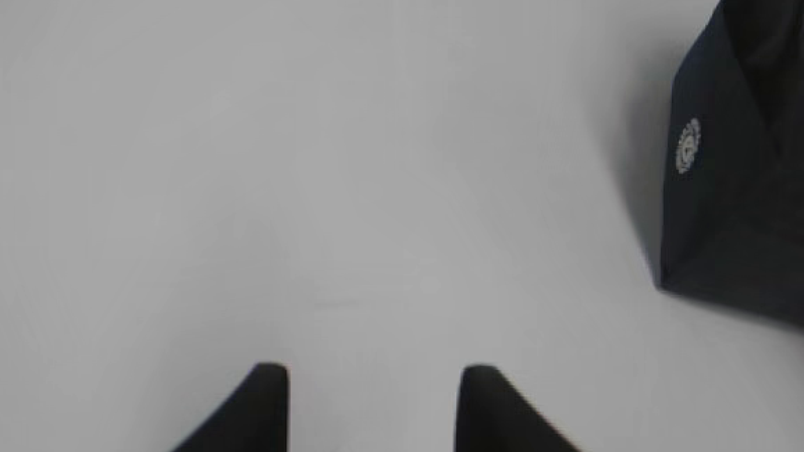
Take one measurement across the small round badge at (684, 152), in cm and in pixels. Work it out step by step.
True span ~ 3.5 cm
Endpoints: (678, 173), (696, 118)
Span in pixels = sqrt((696 - 678)**2 + (173 - 118)**2) = 58 px
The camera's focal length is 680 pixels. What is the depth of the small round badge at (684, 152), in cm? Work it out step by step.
Distance from the camera = focal length * true span / span in pixels = 680 * 3.5 / 58 = 41.0 cm
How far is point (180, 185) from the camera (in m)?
0.48
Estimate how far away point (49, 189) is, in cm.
47.6
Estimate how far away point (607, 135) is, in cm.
51.3
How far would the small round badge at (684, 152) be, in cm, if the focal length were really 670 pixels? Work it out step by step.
Distance from the camera = focal length * true span / span in pixels = 670 * 3.5 / 58 = 40.4 cm
